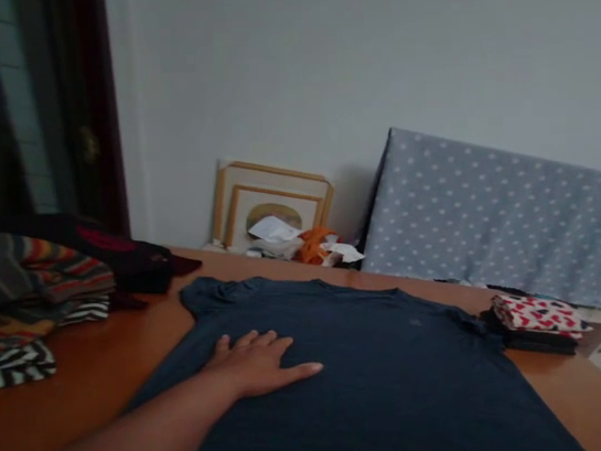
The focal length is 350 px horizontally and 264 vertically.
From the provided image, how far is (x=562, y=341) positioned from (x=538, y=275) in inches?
42.36

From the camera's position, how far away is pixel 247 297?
0.68 meters

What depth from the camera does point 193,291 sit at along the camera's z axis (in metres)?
0.70

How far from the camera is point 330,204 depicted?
5.500 ft

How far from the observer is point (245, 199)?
1.69m

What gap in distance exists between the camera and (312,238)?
1.54 metres

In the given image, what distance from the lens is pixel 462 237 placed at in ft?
4.77

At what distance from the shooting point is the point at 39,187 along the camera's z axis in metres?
1.55

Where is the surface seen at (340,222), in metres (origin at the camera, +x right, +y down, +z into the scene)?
(0.178, -0.018, 1.605)

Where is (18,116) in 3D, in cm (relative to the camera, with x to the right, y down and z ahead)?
(-90.0, -43.3, 148.1)

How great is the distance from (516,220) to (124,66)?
1600mm

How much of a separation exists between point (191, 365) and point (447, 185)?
1.28 m

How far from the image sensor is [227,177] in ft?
5.57

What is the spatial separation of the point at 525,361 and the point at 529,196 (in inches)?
43.55

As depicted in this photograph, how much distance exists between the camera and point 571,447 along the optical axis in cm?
30.8

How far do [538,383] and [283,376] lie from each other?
0.45 meters

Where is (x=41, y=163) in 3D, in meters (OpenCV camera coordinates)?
(-0.883, -0.252, 1.504)
